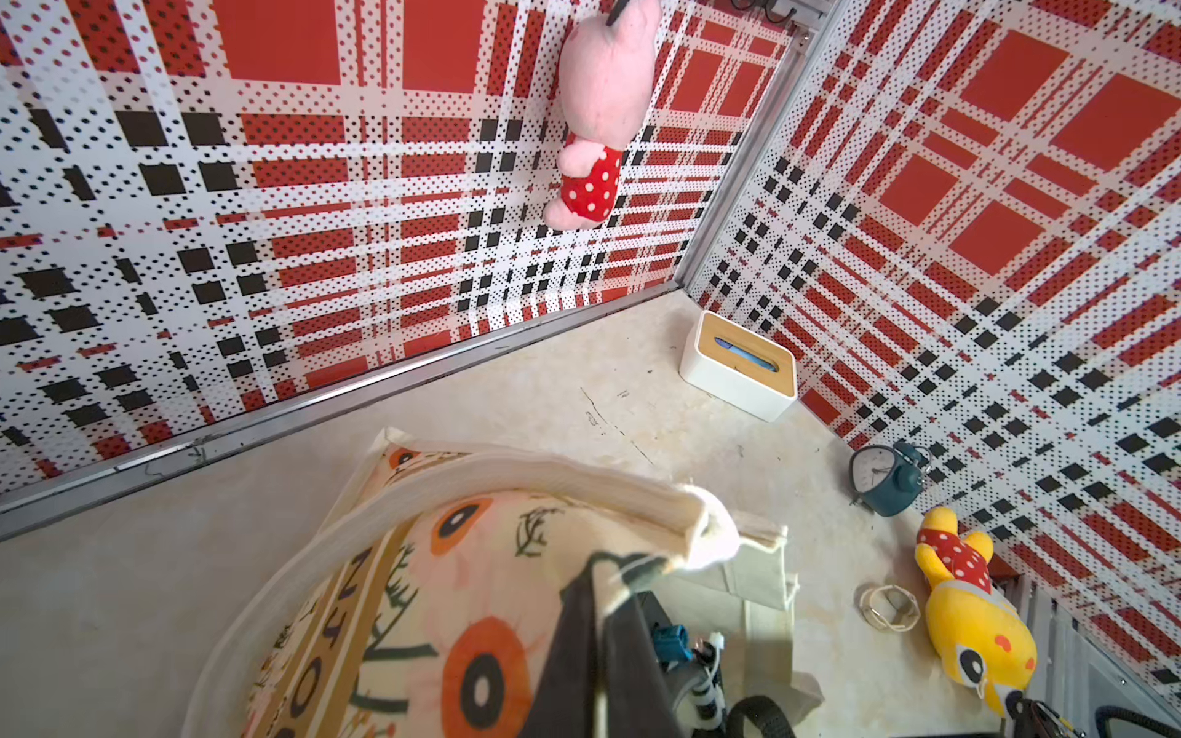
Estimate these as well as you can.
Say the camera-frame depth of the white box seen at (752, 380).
Roughly 648 millimeters from the viewpoint.
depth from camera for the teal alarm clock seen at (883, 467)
614 millimeters or so.
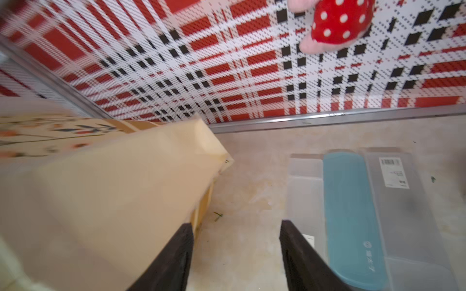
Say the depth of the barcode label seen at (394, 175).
Roughly 297 millimeters from the viewpoint.
